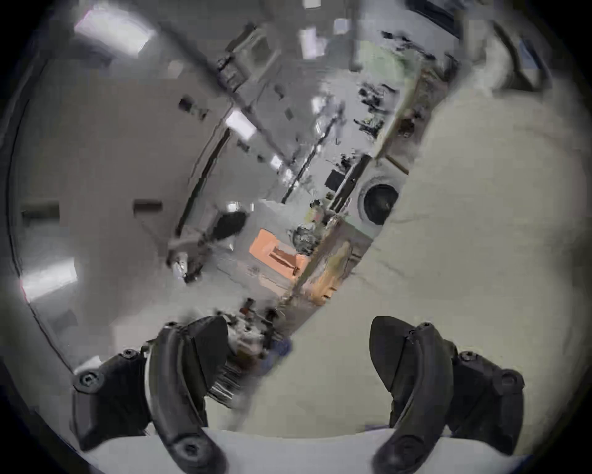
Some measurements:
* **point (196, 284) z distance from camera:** 5.24 m
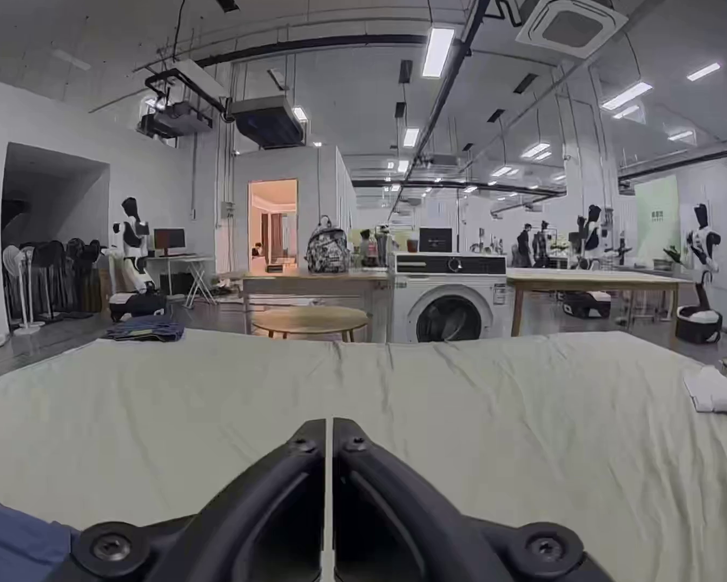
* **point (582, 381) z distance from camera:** 0.62 m
